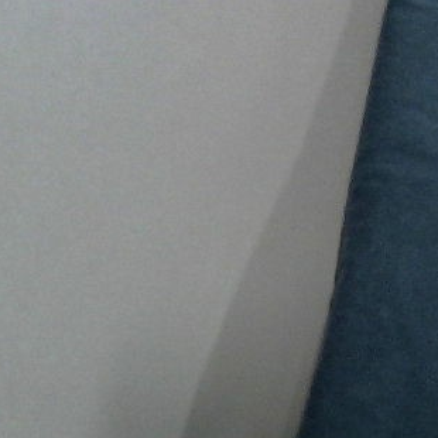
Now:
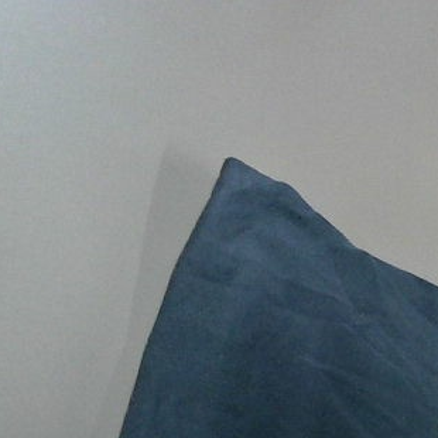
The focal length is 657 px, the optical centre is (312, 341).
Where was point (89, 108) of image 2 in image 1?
out of view
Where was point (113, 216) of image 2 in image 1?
out of view
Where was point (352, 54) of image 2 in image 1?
out of view
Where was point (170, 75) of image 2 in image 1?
out of view
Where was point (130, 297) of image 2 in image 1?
out of view
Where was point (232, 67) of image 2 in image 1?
out of view
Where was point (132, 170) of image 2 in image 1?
out of view
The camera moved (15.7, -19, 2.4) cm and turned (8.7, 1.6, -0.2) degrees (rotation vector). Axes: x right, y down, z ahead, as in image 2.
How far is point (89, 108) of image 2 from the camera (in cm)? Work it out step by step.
Match in image 1: out of view, so can't triangulate
Estimated depth ≈ 29.9 cm
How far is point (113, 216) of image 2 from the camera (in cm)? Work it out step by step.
Match in image 1: out of view, so can't triangulate
Estimated depth ≈ 28.4 cm
